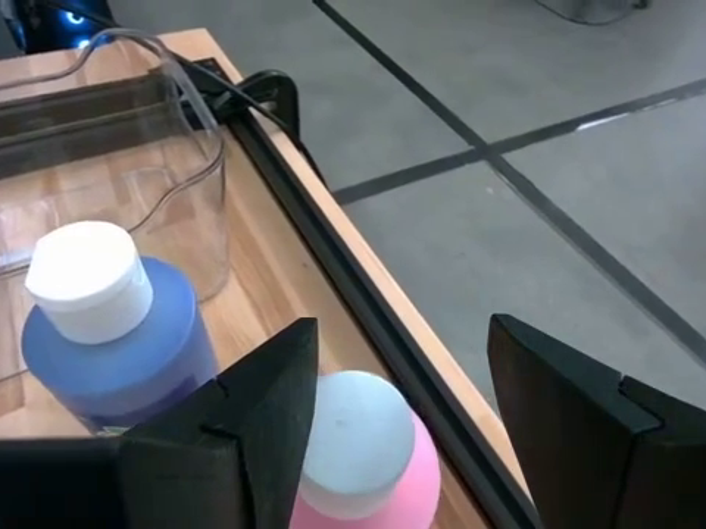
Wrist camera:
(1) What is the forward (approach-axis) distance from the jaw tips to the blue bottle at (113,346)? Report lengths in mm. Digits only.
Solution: 20
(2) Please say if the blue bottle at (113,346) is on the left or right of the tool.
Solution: left
